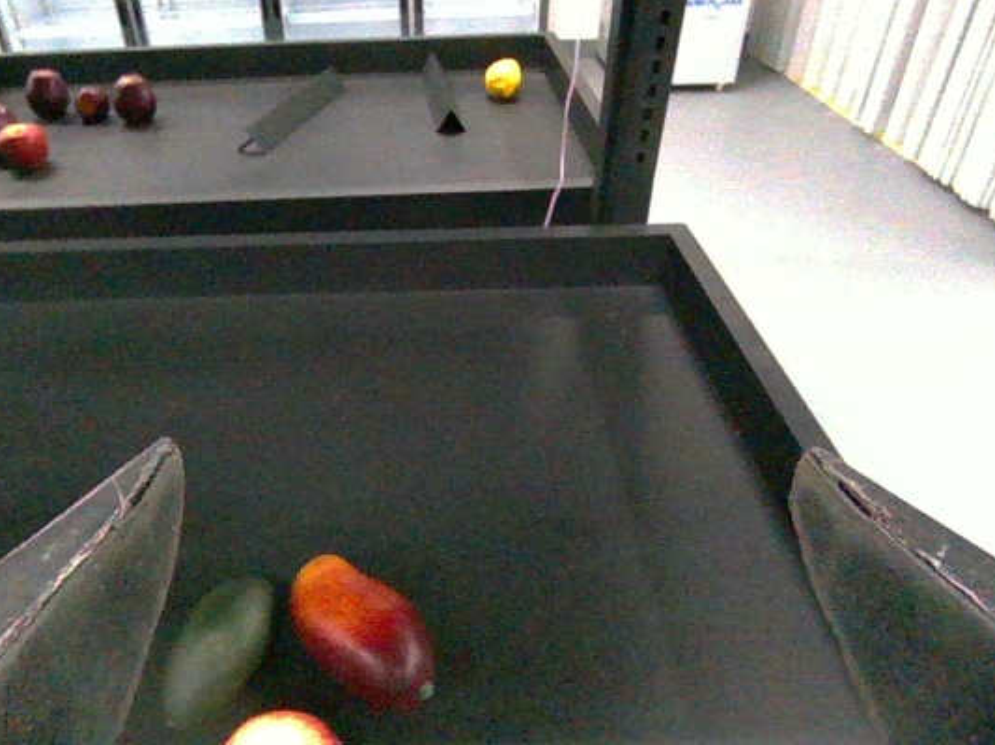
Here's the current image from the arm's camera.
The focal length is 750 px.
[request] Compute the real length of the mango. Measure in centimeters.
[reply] Roughly 11.6 centimetres
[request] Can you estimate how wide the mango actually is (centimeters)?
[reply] Roughly 6.3 centimetres
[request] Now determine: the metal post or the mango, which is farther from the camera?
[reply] The metal post
